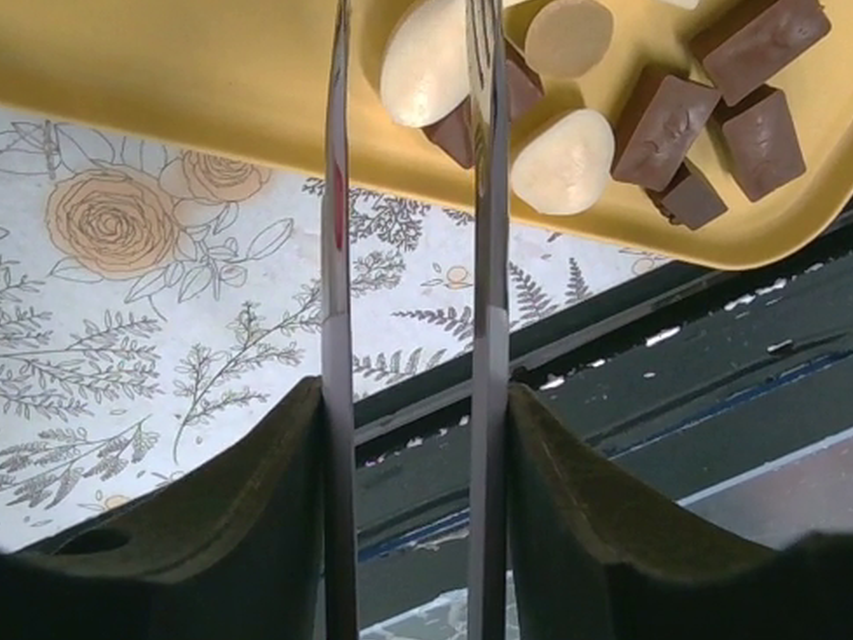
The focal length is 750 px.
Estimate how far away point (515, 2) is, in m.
0.193
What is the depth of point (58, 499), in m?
0.305
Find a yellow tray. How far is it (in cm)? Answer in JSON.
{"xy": [163, 44], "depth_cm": 20.1}
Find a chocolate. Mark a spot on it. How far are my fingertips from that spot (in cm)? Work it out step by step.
Where the fingertips would meet: pixel (420, 392), depth ≈ 14.9 cm
Chocolate: pixel (757, 37), depth ≈ 21.6 cm
Forward = object depth − fingertip depth = 21.6 − 14.9 = 6.7 cm
Right of the fingertips ≈ 9.7 cm
Down from the fingertips ≈ -9.4 cm
Straight-line distance = √(forward² + right² + down²) = √(6.7² + 9.7² + (-9.4)²) = 15.1 cm
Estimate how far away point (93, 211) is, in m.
0.231
